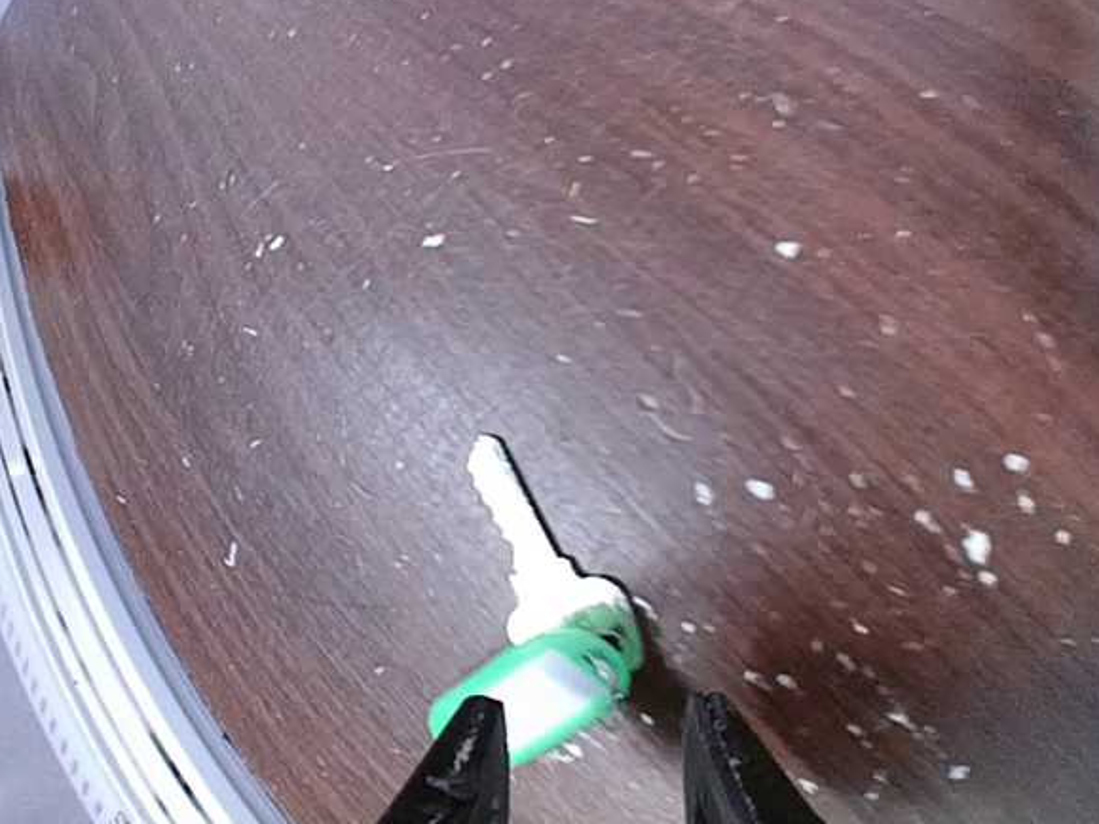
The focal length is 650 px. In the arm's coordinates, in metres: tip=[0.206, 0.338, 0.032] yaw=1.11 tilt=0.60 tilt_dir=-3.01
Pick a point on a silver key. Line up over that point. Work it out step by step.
Silver key: at (551, 591)
Spot straight below the gripper: (616, 699)
Offset right in the picture ≈ -0.017 m
Offset up in the picture ≈ 0.016 m
Picture right, in the arm's axes = (cos(yaw), sin(yaw)) = (cos(1.11), sin(1.11)) = (0.445, 0.896)
Picture up, in the arm's axes = (-sin(yaw), cos(yaw)) = (-0.896, 0.445)
Move = offset right × picture right + offset up × picture up = -0.017 × (0.445, 0.896) + 0.016 × (-0.896, 0.445) = (-0.022, -0.008) m
New position = tip + move = (0.206, 0.338) + (-0.022, -0.008) = (0.184, 0.330) m
Distance to move = √((-0.022)² + (-0.008)²) = 0.023 m
Lined up before moving (within 0.02 m)? 0.023 ≥ 0.02, so no
